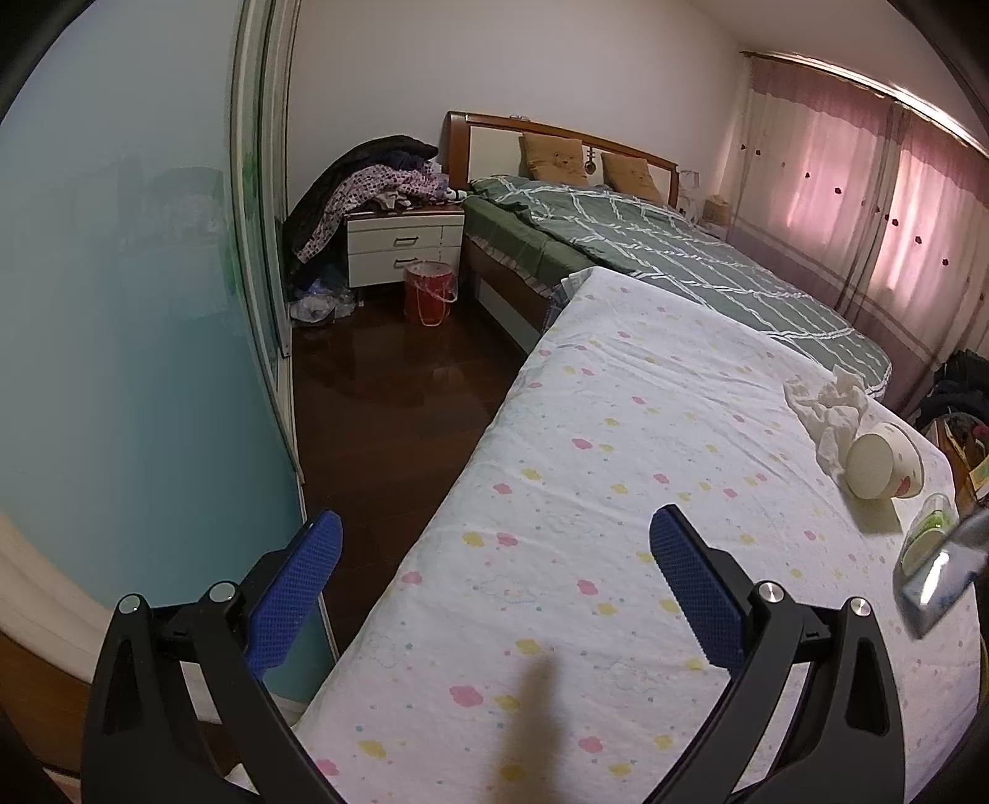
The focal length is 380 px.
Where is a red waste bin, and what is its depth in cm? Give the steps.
Position in the image: (431, 283)
Edges: (405, 293), (457, 293)
Size in pixels = 457 − 405 = 52 px
Physical size ≈ 23.6 cm
Depth = focal length × physical size / size in pixels = 380 × 23.6 / 52 = 172.5 cm
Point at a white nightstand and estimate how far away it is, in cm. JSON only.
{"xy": [382, 243], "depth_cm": 160.1}
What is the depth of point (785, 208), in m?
2.069
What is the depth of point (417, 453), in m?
1.151
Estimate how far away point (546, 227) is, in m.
1.375
